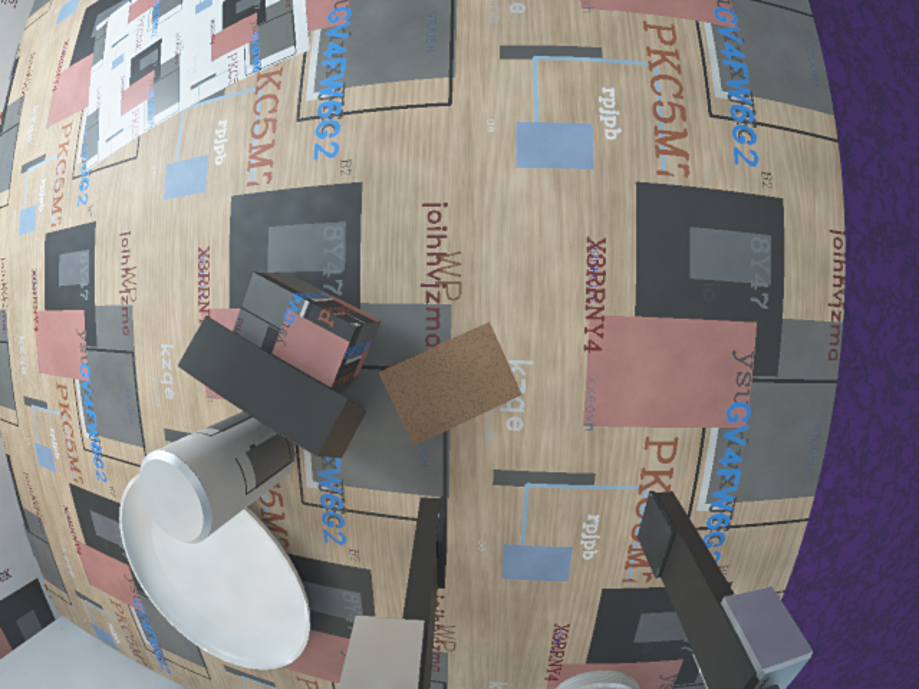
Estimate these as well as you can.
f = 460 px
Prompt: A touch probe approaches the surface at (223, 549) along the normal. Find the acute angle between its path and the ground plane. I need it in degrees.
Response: 90

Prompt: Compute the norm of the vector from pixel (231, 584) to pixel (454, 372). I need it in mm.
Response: 331

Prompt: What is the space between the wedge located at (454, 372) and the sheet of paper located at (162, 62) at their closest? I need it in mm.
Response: 268

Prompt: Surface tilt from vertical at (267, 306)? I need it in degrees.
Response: 90

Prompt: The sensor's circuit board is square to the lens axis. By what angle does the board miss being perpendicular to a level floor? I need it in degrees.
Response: 79

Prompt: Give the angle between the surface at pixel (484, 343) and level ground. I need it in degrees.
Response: 15

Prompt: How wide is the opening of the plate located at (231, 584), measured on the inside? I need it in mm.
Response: 238

